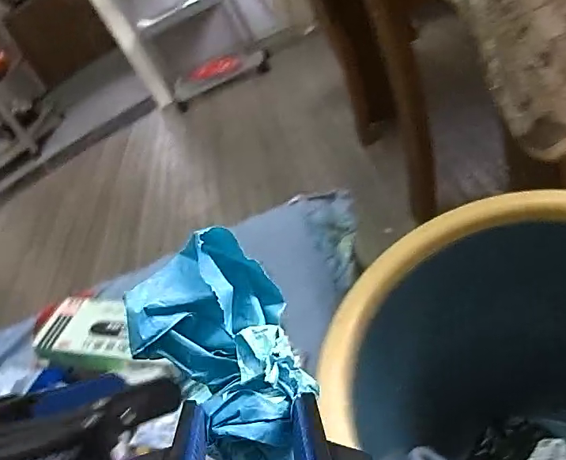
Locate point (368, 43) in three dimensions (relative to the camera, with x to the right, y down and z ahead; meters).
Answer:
(0.168, -0.364, 0.890)

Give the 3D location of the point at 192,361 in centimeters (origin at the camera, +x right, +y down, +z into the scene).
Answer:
(-2.4, 3.5, 12.5)

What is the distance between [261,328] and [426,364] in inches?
10.70

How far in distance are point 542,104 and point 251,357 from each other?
0.28m

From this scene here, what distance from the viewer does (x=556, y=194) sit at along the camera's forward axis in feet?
0.99

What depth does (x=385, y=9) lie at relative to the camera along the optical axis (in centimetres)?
51.7

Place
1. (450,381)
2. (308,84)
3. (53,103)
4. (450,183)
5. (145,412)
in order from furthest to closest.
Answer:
(53,103), (308,84), (450,183), (450,381), (145,412)

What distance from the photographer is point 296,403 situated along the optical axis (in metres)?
0.11

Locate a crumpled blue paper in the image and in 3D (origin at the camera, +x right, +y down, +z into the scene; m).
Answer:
(226, 341), at (-0.015, 0.029, 0.126)

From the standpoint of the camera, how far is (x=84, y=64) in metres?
3.29

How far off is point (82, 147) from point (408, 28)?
1661 mm

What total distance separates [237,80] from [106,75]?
164.5 cm

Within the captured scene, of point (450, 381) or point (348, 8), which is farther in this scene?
point (348, 8)

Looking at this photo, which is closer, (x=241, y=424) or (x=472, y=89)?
(x=241, y=424)

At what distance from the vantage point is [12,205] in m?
1.80

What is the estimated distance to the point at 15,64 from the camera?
2.35 metres

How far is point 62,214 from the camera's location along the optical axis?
1421 millimetres

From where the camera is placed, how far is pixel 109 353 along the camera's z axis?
345mm
